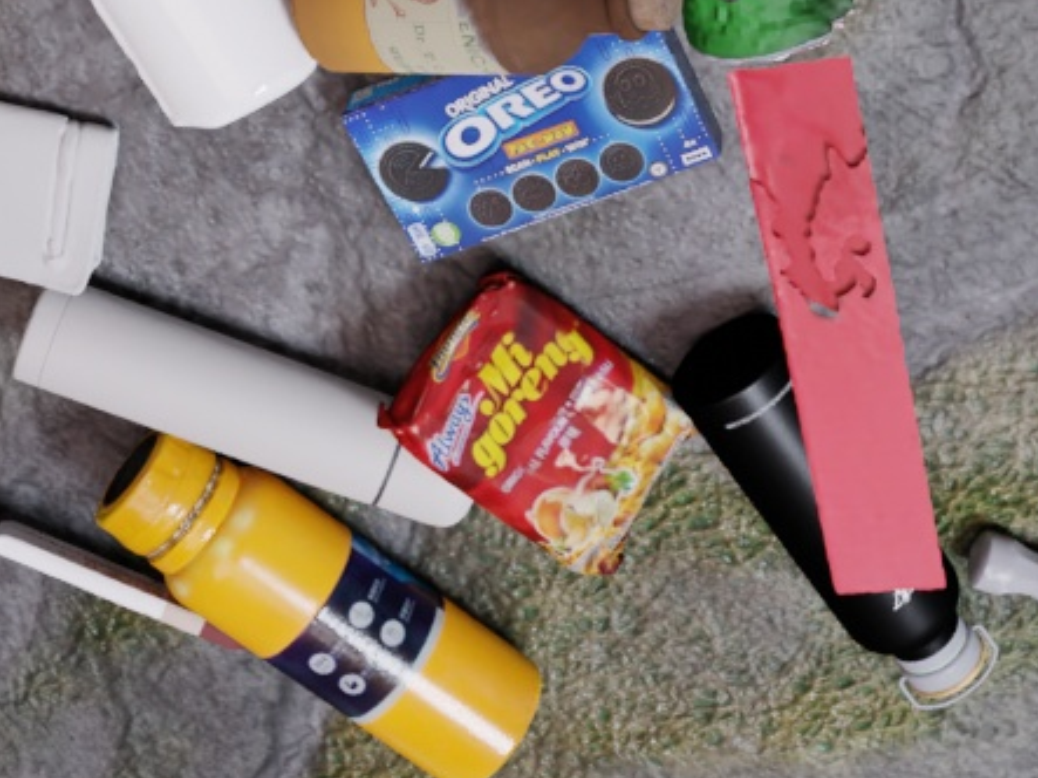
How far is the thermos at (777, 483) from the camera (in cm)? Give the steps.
Edge pixels: (707, 331), (963, 697)
Physical size parallel to the image plane ≈ 21.2 cm
Size in pixels = √((963 - 707)² + (697 - 331)²) = 447 px
Focal length ≈ 2150 px
Distance from the camera = focal length × physical size / size in pixels = 2150 × 21.2 / 447 = 102.0 cm
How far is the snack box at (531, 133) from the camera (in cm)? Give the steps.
Edge pixels: (375, 184), (694, 69)
Physical size parallel to the image plane ≈ 14.9 cm
Size in pixels = √((694 - 375)² + (184 - 69)²) = 339 px
Distance from the camera = focal length × physical size / size in pixels = 2150 × 14.9 / 339 = 94.5 cm
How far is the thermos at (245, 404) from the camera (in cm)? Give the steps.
Edge pixels: (22, 338), (470, 500)
Physical size parallel to the image plane ≈ 22.6 cm
Size in pixels = √((470 - 22)² + (500 - 338)²) = 476 px
Distance from the camera = focal length × physical size / size in pixels = 2150 × 22.6 / 476 = 102.1 cm
